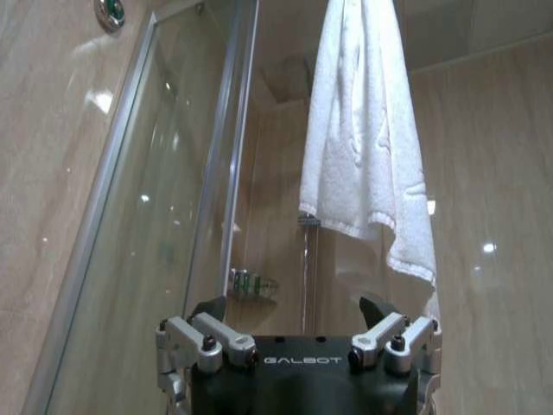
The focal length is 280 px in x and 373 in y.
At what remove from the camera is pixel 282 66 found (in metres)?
1.570

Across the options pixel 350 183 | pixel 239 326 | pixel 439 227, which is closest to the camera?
pixel 350 183

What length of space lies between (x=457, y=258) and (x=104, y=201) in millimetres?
1322

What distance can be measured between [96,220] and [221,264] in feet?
1.419

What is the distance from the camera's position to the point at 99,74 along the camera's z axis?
861mm

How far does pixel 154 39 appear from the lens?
1012mm

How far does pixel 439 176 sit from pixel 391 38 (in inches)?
30.64

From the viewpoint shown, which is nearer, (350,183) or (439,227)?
(350,183)

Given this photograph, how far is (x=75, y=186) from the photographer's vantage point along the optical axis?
2.548 ft

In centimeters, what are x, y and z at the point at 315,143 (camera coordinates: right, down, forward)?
(9.1, -12.6, 70.6)

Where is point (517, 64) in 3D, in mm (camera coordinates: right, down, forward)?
(1149, -528, 1358)

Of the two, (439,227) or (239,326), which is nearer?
(439,227)

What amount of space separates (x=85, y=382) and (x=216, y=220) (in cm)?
40.0

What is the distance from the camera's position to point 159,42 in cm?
102.3

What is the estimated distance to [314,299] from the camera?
4.551 ft

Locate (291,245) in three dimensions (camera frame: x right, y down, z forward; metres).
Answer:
(0.065, 0.144, 1.532)

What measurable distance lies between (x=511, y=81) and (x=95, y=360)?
1833mm

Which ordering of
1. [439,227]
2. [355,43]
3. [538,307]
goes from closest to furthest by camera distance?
[355,43]
[538,307]
[439,227]

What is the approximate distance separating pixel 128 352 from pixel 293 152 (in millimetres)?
1288

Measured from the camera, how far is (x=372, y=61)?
0.663 metres

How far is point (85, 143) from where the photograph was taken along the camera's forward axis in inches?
31.88

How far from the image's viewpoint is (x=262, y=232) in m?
1.630

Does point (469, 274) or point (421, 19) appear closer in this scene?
point (469, 274)
